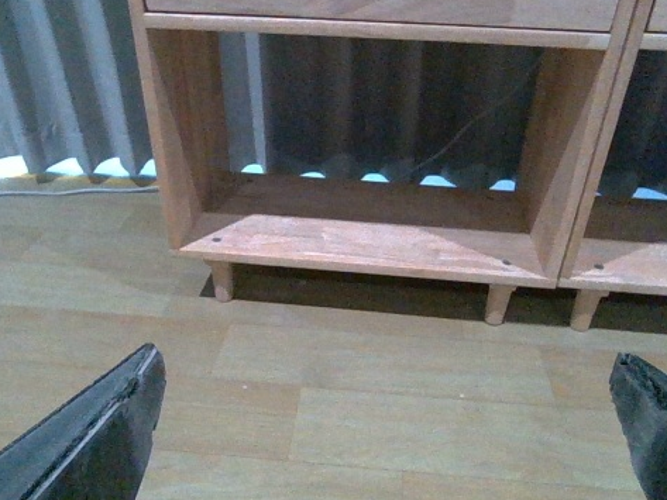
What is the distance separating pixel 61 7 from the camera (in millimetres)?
1025

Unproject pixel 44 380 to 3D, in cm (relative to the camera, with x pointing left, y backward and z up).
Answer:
(42.4, -82.3, -19.3)

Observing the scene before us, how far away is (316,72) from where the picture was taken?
39.44 inches

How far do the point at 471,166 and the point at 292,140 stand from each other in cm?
34.1

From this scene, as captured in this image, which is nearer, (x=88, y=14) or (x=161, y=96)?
(x=161, y=96)

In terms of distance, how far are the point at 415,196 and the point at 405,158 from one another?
76 millimetres

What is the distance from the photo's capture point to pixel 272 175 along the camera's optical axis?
3.579 ft

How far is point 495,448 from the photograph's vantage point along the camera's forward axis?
2.413 ft

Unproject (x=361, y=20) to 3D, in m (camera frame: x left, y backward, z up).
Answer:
(-0.033, -0.659, 0.270)

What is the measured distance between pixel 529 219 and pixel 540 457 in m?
0.396

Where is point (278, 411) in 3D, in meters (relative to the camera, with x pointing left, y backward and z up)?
(0.077, -0.785, -0.226)

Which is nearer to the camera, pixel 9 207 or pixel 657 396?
pixel 657 396

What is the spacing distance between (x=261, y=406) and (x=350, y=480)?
0.170m

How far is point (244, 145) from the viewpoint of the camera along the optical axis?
1089mm

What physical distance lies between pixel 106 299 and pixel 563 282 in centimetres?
75.7

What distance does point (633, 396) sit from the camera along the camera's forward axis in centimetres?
9.5

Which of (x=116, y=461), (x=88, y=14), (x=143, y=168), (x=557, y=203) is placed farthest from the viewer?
(x=143, y=168)

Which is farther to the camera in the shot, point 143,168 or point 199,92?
point 143,168

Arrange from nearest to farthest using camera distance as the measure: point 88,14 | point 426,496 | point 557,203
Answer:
1. point 426,496
2. point 557,203
3. point 88,14

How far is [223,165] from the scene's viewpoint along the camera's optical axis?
100.5cm

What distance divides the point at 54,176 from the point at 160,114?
2.214 ft

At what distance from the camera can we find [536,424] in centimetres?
76.9

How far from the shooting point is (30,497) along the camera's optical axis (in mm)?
65
